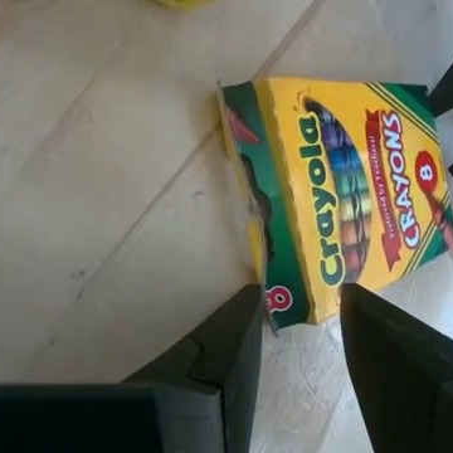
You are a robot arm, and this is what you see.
<question>The box at pixel column 334, row 142: how far above or below the gripper axis, as the wrist camera sees it in cm? A rough figure will do.</question>
<answer>That's 4 cm up, gripper frame.</answer>
<question>How far forward until the jaws are level with the box at pixel column 334, row 142 in cm? A rough figure will do.</question>
<answer>The box at pixel column 334, row 142 is 2 cm ahead.</answer>
